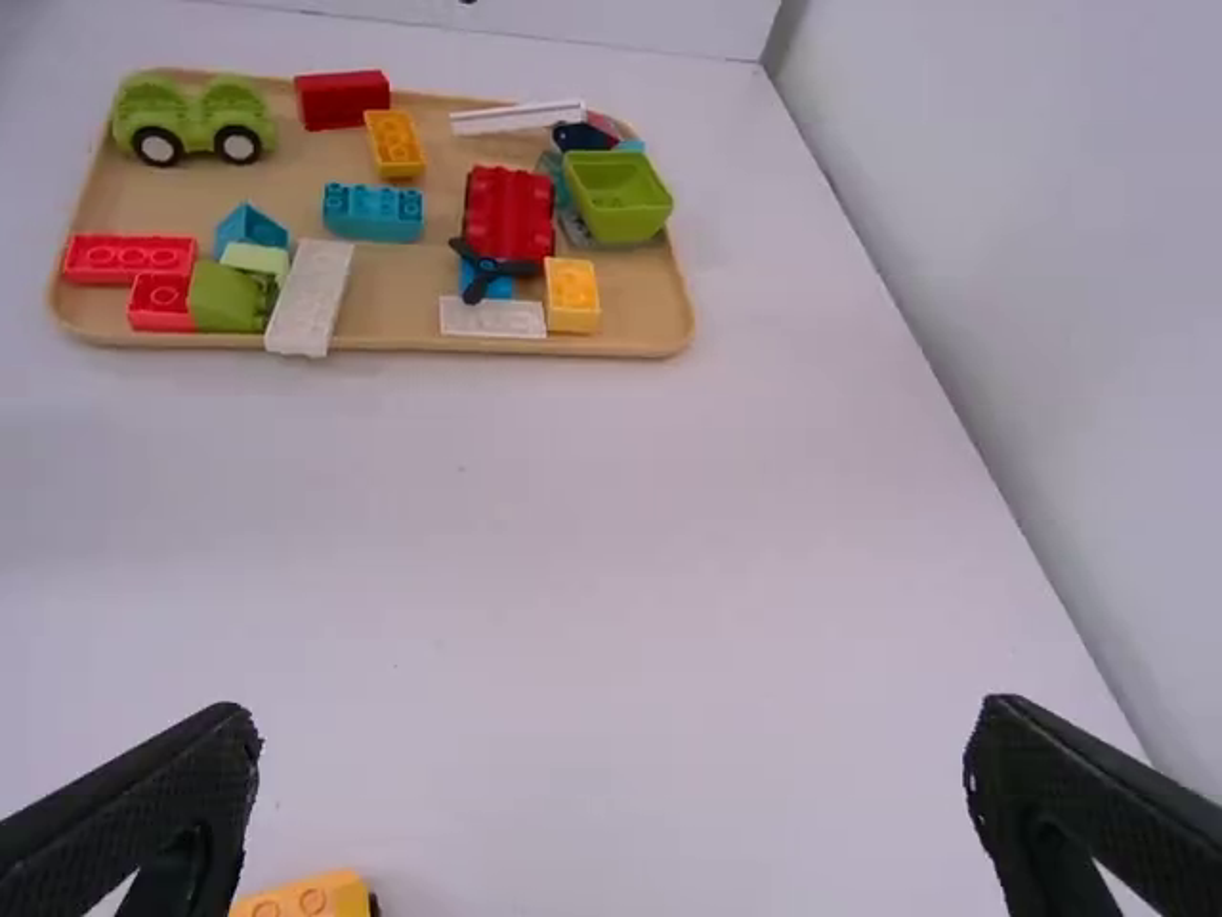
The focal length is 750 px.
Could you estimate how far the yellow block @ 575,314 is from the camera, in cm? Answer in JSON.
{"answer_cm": 46.8}
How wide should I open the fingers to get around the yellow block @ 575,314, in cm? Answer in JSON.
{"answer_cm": 3.2}
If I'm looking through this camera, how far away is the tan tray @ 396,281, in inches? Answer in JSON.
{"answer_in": 18.8}
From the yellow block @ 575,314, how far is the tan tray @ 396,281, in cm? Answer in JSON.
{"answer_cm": 11.8}
